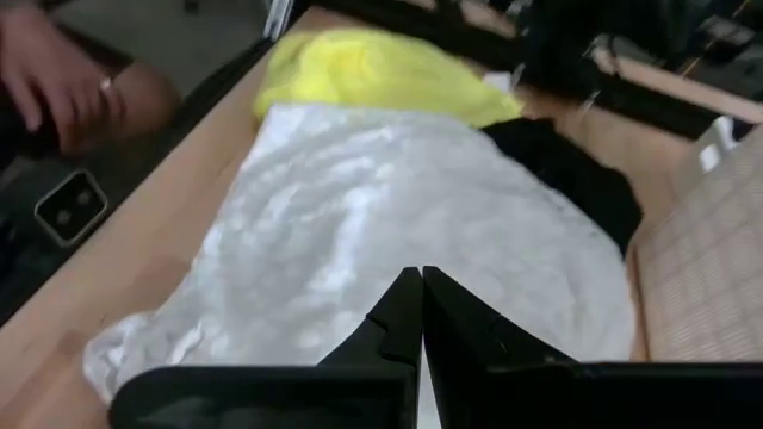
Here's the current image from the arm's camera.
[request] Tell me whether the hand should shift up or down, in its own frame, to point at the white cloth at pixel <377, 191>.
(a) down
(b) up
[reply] a
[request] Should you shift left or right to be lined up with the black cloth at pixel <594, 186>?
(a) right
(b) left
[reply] a
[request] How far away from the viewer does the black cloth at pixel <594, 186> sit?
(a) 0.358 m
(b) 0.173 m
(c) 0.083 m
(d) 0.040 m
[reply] a
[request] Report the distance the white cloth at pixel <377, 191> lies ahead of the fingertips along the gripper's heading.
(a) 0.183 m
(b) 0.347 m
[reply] a
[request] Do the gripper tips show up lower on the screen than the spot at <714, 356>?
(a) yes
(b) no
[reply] b
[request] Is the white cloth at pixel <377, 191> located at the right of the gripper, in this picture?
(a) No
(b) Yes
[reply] a
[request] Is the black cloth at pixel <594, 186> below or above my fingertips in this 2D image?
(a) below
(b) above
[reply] b
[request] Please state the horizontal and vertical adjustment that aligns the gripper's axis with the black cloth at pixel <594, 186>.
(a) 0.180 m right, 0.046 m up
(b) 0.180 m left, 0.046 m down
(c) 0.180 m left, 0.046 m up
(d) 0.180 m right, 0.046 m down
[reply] d
